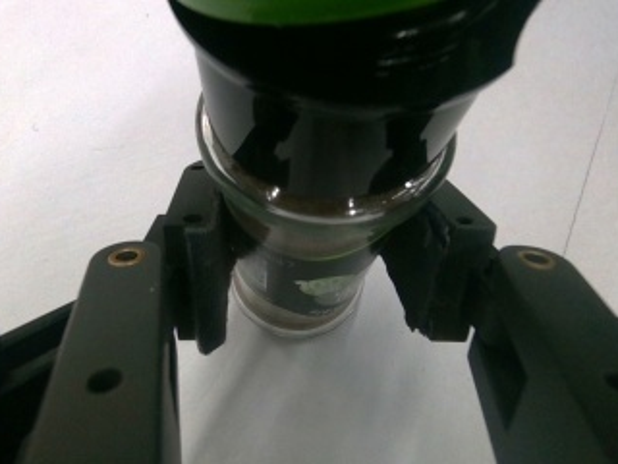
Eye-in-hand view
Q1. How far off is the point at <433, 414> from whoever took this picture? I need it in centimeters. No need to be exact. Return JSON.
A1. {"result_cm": 12}

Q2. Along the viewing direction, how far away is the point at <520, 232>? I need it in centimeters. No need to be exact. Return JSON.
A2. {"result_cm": 15}

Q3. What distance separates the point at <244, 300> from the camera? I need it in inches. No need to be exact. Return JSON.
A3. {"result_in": 4}

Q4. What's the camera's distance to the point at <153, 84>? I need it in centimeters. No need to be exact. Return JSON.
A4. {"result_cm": 17}

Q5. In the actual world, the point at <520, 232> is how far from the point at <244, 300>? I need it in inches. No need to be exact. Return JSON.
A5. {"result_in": 4}

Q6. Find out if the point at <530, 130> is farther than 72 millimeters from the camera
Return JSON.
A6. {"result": true}

